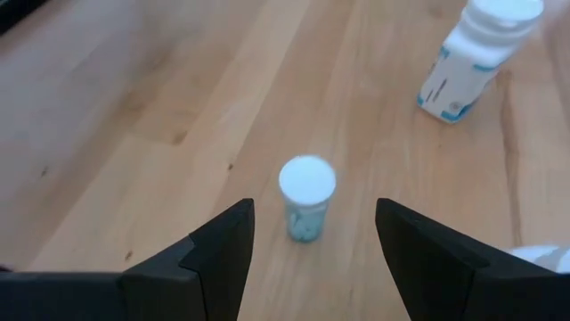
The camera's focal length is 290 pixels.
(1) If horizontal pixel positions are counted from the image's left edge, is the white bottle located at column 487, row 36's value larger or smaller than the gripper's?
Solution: larger
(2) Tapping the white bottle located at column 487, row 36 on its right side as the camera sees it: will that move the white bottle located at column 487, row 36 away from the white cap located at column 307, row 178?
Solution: no
